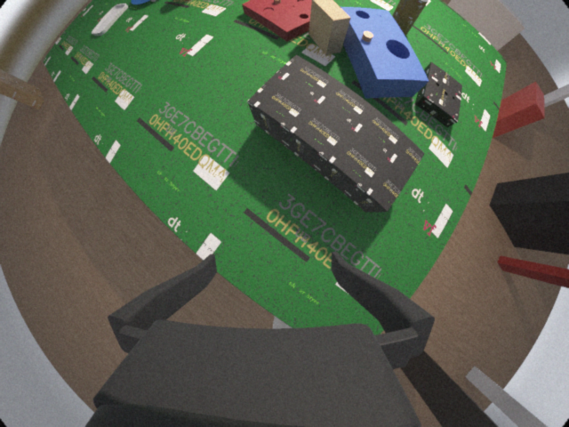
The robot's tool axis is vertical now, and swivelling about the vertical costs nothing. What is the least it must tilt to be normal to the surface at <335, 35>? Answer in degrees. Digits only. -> 90
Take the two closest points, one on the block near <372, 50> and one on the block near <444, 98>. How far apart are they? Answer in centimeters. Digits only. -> 0.9
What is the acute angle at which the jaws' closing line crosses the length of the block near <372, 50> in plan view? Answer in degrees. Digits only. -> 80
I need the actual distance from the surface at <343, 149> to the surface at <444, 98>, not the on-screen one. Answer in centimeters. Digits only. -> 28.8
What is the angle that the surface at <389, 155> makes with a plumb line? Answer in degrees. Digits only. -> 90
